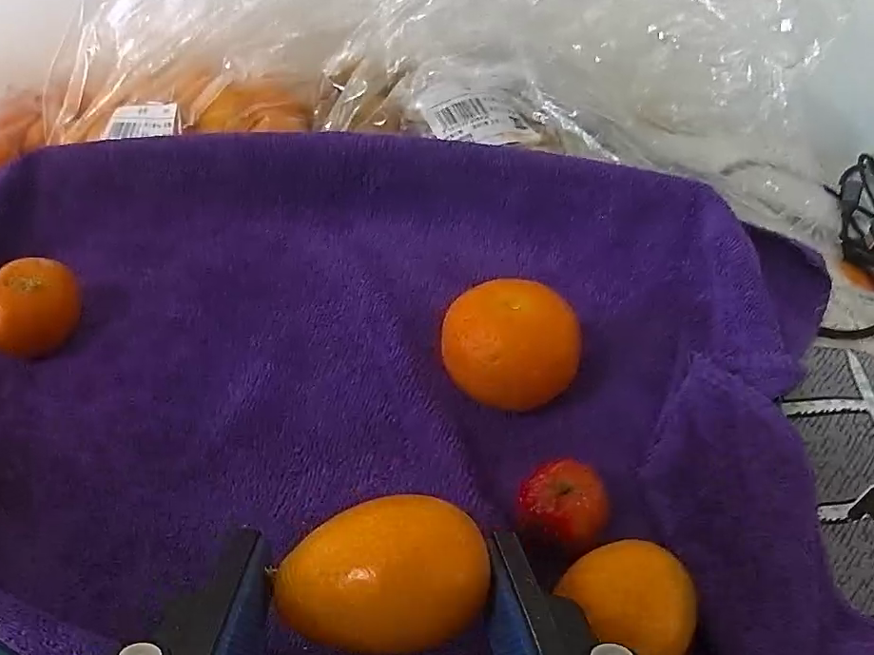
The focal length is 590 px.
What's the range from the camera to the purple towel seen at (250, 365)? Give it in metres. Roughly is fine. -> The purple towel seen at (250, 365) sits about 0.19 metres away.
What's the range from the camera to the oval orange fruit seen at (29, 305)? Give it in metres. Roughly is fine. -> The oval orange fruit seen at (29, 305) sits about 0.18 metres away.
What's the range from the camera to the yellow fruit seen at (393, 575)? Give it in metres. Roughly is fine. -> The yellow fruit seen at (393, 575) sits about 0.10 metres away.
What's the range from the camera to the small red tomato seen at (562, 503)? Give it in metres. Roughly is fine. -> The small red tomato seen at (562, 503) sits about 0.13 metres away.
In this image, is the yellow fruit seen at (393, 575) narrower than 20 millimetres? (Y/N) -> N
